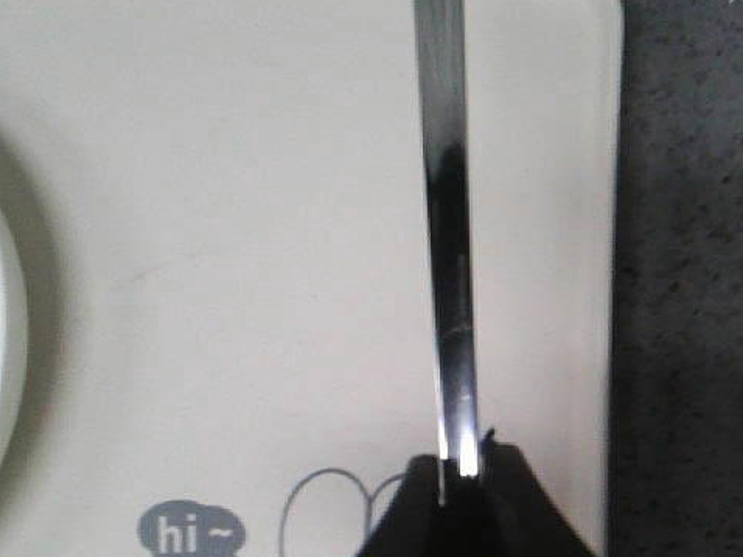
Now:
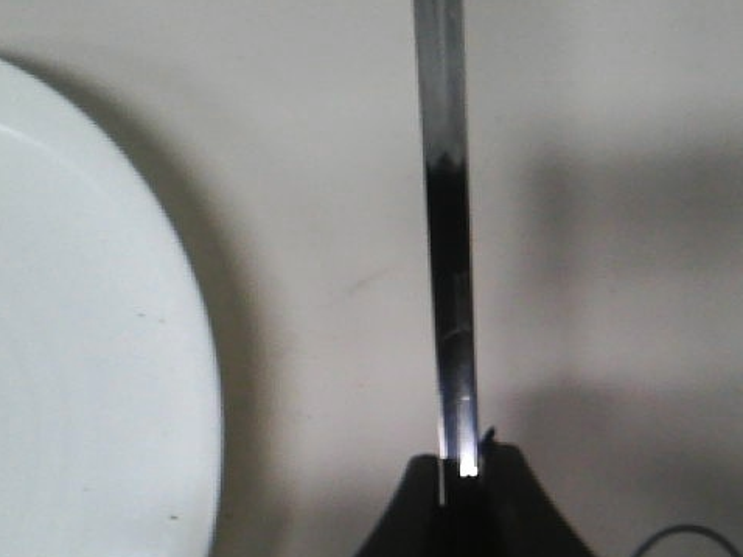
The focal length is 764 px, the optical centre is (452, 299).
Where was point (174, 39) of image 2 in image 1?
[37, 83]
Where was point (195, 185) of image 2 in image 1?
[37, 193]
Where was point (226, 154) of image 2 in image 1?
[60, 171]
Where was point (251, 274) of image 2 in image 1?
[65, 261]
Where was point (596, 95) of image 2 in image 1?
[322, 149]
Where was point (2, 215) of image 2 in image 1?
out of view
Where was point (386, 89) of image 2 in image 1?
[177, 132]
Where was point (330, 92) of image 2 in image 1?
[138, 131]
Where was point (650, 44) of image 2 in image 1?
[366, 113]
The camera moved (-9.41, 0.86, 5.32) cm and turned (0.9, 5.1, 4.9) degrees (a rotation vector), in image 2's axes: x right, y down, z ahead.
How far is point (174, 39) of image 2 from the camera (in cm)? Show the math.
In image 1: (37, 83)
Lens distortion: small
Without the rotation = (37, 83) rotated by (-0.9, -5.1, -4.9) degrees = (-72, 125)
Shift in x = -72 − 174 = -246 px
Pixels from centre = -72 − 452 = -524 px
Depth = (focal length × move right − pixels from centre × move ahead) / shift = (764 × (-9.41) − (-524) × 5.32) / (-246) = (-7189.24 − (-2787.68)) / (-246) = -4401.56 / (-246) = 17.9 cm
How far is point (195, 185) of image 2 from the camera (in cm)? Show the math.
In image 1: (37, 193)
Lens distortion: small
Without the rotation = (37, 193) rotated by (-0.9, -5.1, -4.9) degrees = (-63, 240)
Shift in x = -63 − 195 = -258 px
Pixels from centre = -63 − 452 = -515 px
Depth = (focal length × move right − pixels from centre × move ahead) / shift = (764 × (-9.41) − (-515) × 5.32) / (-258) = (-7189.24 − (-2739.8)) / (-258) = -4449.44 / (-258) = 17.2 cm
